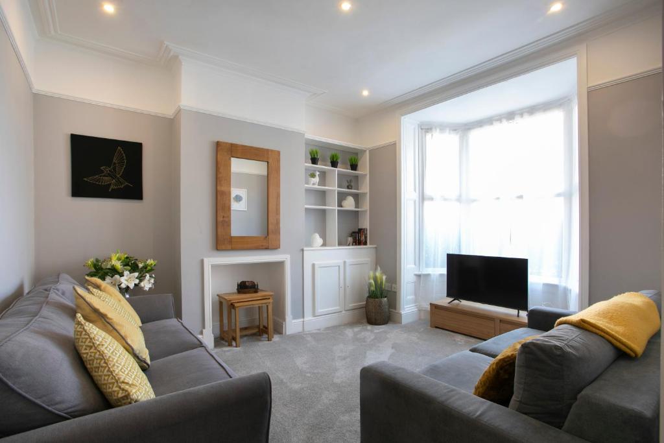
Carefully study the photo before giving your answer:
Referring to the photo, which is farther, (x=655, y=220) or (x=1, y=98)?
(x=655, y=220)

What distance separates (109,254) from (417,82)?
12.4 feet

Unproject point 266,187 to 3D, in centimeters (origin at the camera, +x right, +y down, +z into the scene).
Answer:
(-75, -39, 381)

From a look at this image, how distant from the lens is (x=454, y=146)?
4.66m

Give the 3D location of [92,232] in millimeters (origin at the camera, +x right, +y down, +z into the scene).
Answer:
(-2279, 105, 3174)

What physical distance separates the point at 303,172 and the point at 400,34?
1.83m

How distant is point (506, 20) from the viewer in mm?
2721

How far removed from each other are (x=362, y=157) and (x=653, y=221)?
3269mm

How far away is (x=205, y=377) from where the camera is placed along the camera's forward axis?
1.64 meters

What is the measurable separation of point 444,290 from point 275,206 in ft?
8.62

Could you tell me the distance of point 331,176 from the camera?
15.0 feet

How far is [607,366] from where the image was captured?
3.72 feet

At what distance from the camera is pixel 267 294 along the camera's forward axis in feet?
11.9

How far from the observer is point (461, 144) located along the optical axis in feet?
15.3

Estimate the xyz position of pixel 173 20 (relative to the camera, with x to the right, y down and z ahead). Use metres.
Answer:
(-1.30, -1.65, 2.73)

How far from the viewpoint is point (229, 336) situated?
3.47 metres

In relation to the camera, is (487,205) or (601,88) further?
(487,205)

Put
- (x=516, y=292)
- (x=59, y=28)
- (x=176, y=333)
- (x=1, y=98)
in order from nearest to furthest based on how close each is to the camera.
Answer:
(x=1, y=98), (x=176, y=333), (x=59, y=28), (x=516, y=292)

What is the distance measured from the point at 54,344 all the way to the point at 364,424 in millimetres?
1267

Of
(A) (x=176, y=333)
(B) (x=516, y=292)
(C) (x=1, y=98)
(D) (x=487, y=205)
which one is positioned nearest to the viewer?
(C) (x=1, y=98)

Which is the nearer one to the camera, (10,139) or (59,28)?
(10,139)

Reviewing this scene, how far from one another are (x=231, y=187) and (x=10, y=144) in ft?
5.76

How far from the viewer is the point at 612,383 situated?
102 centimetres
